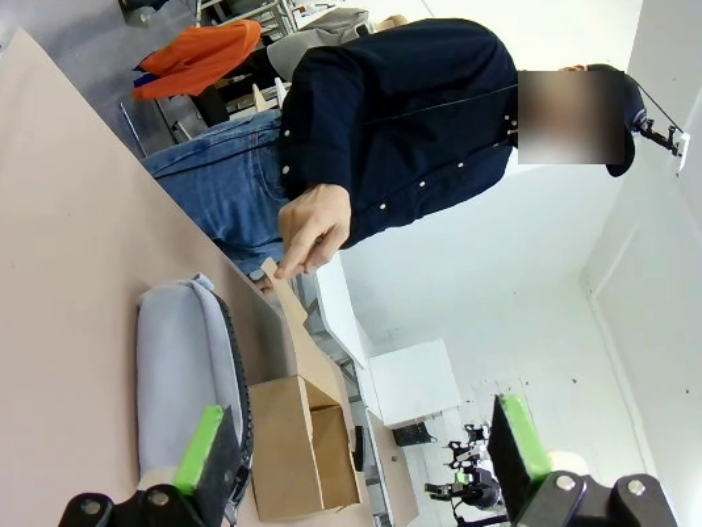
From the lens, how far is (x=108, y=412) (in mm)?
340

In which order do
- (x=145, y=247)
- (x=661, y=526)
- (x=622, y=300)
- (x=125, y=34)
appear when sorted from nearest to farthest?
(x=661, y=526)
(x=145, y=247)
(x=125, y=34)
(x=622, y=300)

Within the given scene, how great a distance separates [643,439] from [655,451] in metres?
0.153

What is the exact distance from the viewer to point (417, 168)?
2.762ft

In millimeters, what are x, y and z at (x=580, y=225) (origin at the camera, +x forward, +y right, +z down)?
(2939, 1536, -254)

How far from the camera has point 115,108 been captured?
198.2cm

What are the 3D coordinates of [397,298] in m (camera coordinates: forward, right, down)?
(3.271, 0.322, 0.244)

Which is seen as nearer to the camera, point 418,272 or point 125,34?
point 125,34

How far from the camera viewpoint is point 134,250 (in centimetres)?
45.9

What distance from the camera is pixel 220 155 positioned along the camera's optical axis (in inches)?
33.75

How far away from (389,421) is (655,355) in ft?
5.873

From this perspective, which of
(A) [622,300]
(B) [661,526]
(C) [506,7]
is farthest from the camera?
(A) [622,300]

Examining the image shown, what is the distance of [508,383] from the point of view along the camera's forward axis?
3.373 m

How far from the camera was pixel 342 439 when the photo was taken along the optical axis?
2.588 ft

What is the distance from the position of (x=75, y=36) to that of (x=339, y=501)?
2101 millimetres

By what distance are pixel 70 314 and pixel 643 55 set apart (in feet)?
9.087

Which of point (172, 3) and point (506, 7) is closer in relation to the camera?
point (506, 7)

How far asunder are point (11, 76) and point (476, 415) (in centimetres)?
350.8

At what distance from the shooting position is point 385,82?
2.491 ft

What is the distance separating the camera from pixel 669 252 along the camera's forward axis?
225.4cm

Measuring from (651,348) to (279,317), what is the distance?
2789mm

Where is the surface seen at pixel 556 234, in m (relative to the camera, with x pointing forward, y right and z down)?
(2.954, 1.360, -0.191)

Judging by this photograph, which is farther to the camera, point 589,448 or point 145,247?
point 589,448
